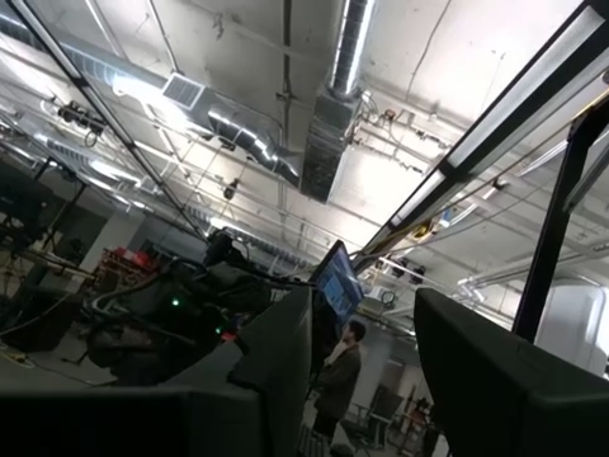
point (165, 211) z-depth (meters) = 5.8
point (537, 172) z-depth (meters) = 2.8
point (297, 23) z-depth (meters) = 2.7
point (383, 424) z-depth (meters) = 4.7
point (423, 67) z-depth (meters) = 2.6
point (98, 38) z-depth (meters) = 3.8
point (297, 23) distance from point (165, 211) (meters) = 3.8
